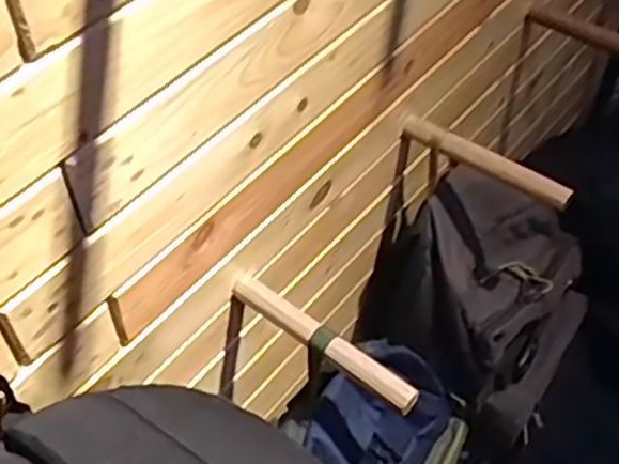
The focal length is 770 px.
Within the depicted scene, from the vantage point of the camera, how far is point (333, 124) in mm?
802

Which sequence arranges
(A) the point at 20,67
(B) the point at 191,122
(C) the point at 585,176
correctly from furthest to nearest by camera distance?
(C) the point at 585,176 → (B) the point at 191,122 → (A) the point at 20,67

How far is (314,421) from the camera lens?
0.771 m

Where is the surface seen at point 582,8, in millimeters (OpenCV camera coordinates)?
(493, -405, 1421)

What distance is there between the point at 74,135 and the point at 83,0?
0.276ft

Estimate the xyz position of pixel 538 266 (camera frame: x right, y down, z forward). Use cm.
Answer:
(29.9, 4.6, 101.2)

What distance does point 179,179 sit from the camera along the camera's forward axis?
0.585m

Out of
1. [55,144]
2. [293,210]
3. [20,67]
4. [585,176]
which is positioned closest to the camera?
[20,67]

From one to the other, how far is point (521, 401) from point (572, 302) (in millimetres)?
173

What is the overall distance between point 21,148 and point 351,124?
44.1cm

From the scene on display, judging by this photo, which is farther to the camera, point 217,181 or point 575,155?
point 575,155

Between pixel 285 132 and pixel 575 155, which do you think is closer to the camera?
pixel 285 132

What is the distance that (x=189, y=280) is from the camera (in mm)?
678

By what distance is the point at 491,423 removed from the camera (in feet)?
3.447

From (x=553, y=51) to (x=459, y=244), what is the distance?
1.412ft

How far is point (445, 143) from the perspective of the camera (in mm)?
898

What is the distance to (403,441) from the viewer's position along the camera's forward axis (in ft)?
2.750

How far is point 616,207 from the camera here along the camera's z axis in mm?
1262

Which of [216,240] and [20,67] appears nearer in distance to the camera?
[20,67]

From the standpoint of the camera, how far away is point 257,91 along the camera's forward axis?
24.65 inches

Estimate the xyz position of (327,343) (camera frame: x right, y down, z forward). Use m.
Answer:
(0.017, 0.106, 0.722)

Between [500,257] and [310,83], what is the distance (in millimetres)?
422

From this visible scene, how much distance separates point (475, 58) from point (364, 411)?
0.516m
